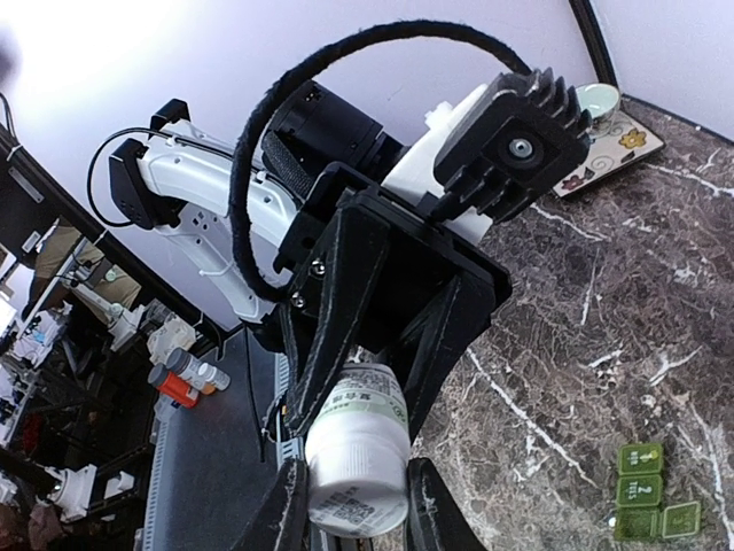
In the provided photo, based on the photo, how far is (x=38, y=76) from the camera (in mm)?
471

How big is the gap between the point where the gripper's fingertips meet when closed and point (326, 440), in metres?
0.013

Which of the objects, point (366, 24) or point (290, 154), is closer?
point (290, 154)

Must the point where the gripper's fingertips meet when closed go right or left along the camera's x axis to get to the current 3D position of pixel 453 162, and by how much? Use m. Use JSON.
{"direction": "right", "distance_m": 0.032}

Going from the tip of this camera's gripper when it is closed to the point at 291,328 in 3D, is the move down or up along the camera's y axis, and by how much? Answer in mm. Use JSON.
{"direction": "up", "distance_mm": 31}

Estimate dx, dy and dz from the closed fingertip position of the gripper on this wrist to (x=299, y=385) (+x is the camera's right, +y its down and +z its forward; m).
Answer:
(-0.018, -0.018, 0.025)

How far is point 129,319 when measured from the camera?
4.013 feet

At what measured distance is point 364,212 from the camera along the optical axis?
0.144 m

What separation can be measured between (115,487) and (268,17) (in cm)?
101.6

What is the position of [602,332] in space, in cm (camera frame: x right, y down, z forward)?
(27.5, 6.2, 37.7)

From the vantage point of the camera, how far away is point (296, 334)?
15.3 centimetres

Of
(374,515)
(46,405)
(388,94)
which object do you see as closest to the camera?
(374,515)

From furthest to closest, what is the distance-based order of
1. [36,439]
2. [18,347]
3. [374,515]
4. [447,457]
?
[18,347]
[36,439]
[447,457]
[374,515]

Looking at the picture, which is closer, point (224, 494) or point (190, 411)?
point (224, 494)

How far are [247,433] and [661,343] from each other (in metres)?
0.606

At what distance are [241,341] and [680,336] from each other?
76.8 cm

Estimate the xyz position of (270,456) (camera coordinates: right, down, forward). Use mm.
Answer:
(-130, 271, 542)

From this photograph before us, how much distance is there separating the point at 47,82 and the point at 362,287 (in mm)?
732

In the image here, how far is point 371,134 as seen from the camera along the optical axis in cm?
23.2

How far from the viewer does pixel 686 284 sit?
1.104 ft

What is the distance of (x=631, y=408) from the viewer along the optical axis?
0.306 m

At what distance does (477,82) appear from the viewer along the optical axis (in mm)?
631

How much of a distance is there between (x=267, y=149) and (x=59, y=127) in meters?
0.596

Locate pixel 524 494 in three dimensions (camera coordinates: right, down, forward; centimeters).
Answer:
(16.5, 21.2, 32.0)

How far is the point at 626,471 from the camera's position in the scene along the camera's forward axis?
255 mm

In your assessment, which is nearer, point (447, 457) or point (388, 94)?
point (447, 457)

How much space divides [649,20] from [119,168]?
2.526 ft
